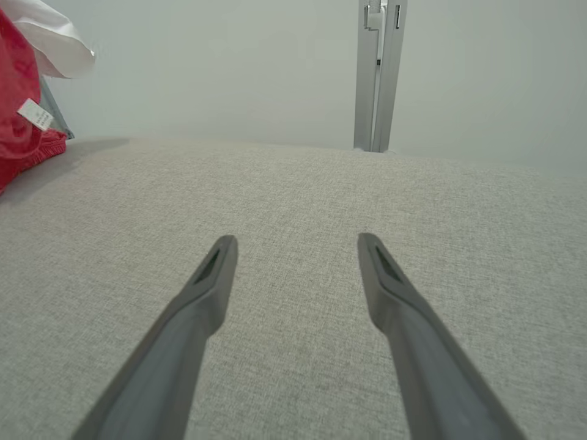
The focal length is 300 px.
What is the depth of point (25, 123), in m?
0.340
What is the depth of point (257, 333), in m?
0.169
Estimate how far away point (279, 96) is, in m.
0.670
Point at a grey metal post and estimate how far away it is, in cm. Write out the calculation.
Location: (380, 73)
Endpoints: (356, 74), (397, 76)
Span in the image = √((397 − 356)² + (76 − 74)²) = 41 px
Real span ≈ 7.6 cm
Distance from the camera = focal length × real span / span in the image = 300 × 7.6 / 41 = 55.6 cm
